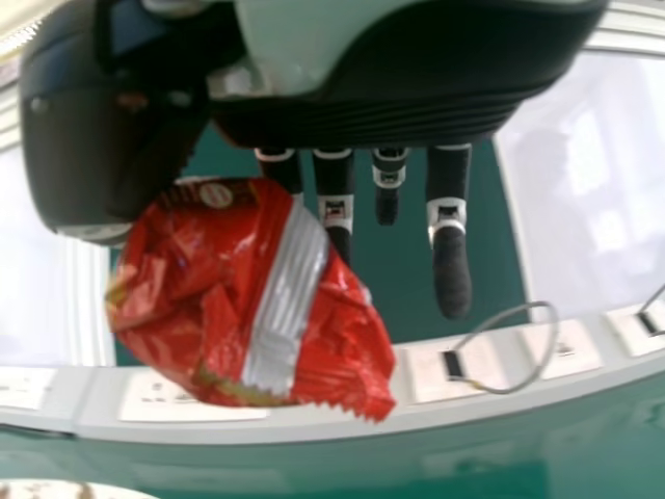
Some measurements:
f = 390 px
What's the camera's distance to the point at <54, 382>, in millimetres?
I'd estimate 516 mm.
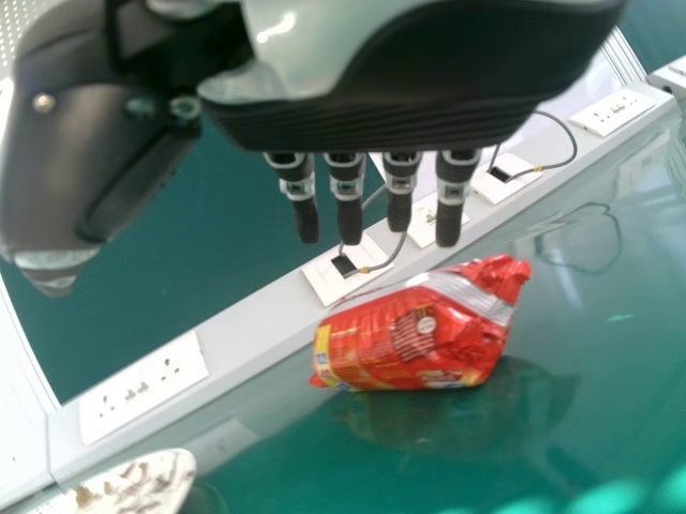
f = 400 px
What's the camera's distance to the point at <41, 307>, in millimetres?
I'd estimate 509 mm.
